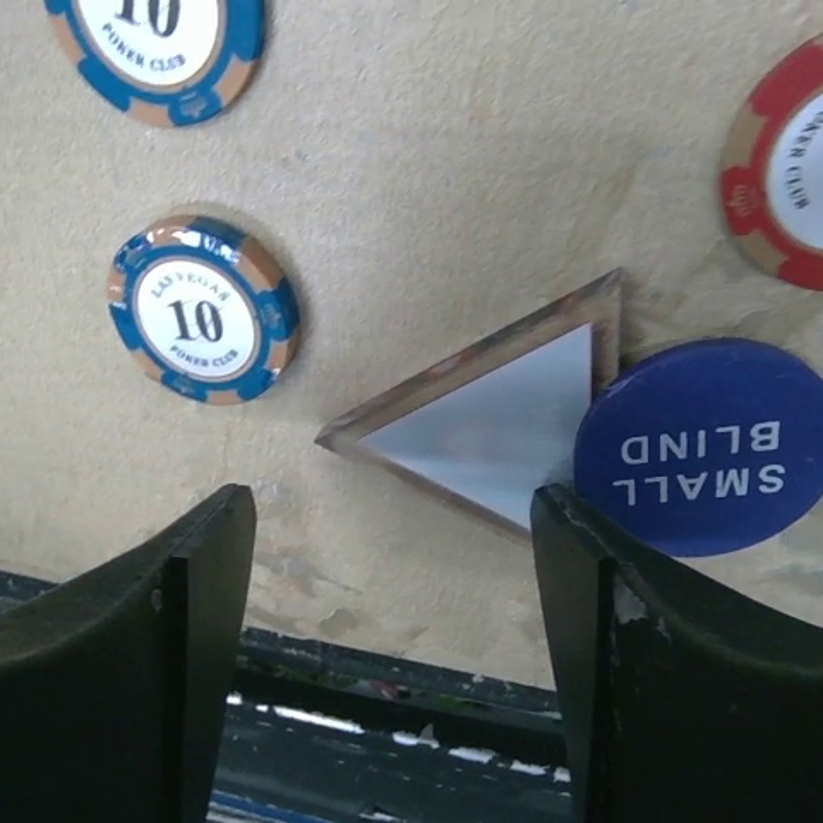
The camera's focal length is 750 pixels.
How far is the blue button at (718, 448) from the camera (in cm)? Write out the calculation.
Real size ~ 4.2 cm
Opposite edges: (621, 377), (805, 512)
Apparent size = sqrt((805 - 621)**2 + (512 - 377)**2) = 228 px
Distance from the camera = focal length * real size / apparent size = 750 * 4.2 / 228 = 13.8 cm
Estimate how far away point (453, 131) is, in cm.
12.3
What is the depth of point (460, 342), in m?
0.145
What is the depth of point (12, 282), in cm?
16.6
